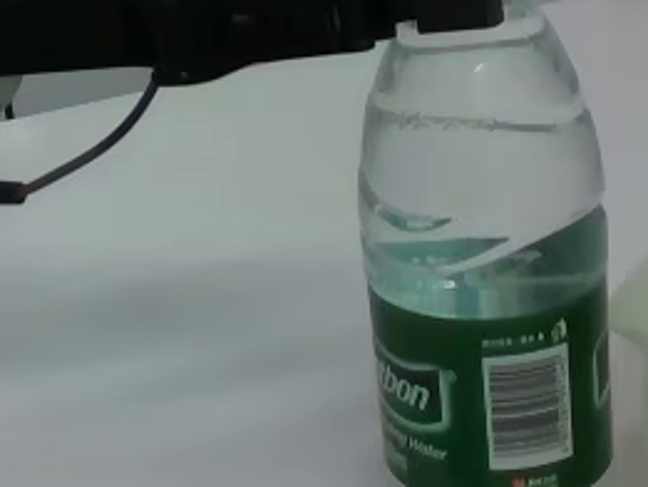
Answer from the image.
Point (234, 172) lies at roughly 672 mm from the camera.
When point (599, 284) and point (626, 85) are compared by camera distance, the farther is point (626, 85).
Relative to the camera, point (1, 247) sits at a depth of 619 mm.
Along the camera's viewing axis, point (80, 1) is 364 mm out.
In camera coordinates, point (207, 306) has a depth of 556 mm.
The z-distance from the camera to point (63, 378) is 514 mm.
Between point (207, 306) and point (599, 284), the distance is 212 mm.
